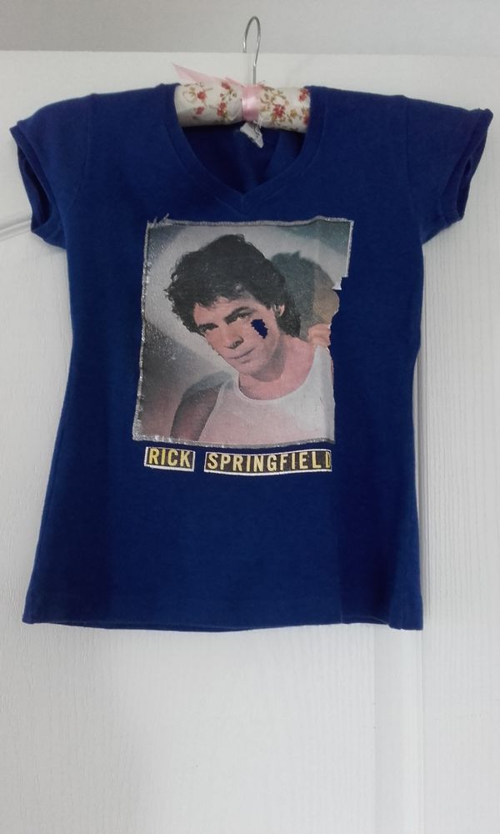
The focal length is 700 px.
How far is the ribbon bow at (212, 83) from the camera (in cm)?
78.0
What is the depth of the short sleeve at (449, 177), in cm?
78.5
